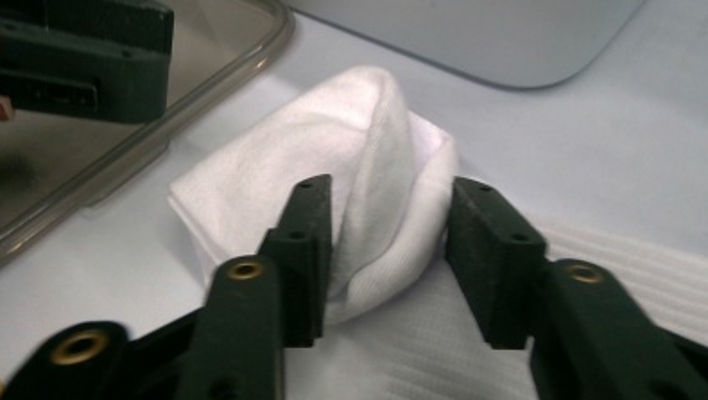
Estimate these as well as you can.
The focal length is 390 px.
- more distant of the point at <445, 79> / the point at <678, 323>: The point at <445, 79>.
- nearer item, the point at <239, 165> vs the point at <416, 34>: The point at <239, 165>.
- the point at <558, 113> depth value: 14.4 cm.
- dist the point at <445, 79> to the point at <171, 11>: 11.0 cm.
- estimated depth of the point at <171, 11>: 14.3 cm.
